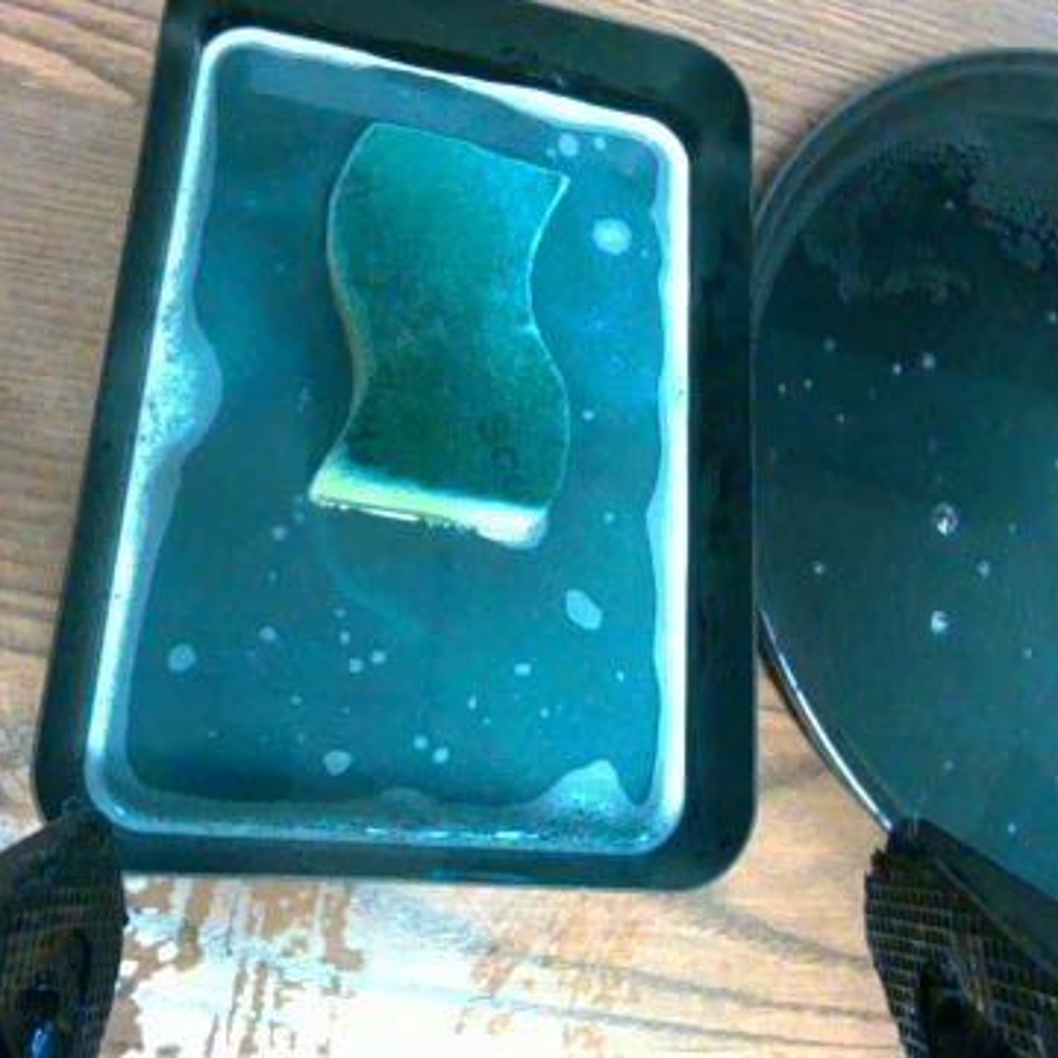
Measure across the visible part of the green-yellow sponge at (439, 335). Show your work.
Physical span ≈ 6.1 cm
Endpoints: (344, 329), (546, 342)
Span in pixels = √((546 - 344)² + (342 - 329)²) = 202 px
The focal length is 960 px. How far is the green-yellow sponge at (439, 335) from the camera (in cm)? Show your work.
Distance from the camera = focal length × physical span / span in pixels = 960 × 6.1 / 202 = 29.0 cm
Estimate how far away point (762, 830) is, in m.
0.305
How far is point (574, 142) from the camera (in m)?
0.335
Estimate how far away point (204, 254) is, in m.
0.290
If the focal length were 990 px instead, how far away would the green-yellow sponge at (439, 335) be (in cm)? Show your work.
Distance from the camera = focal length × physical span / span in pixels = 990 × 6.1 / 202 = 29.9 cm
